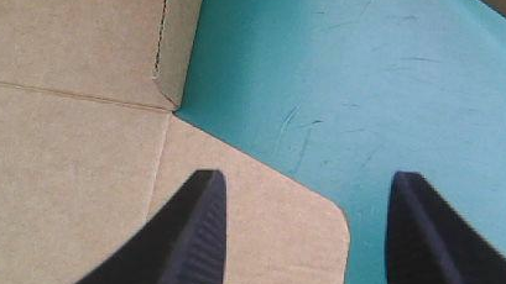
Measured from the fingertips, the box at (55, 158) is 8.7 in away.
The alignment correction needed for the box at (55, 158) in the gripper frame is 4.8 in left and 3.3 in down.
